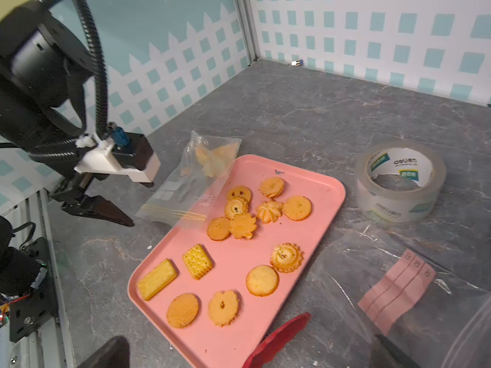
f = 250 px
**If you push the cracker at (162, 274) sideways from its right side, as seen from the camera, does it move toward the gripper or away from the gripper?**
Away from the gripper.

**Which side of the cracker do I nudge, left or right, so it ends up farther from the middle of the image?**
Right.

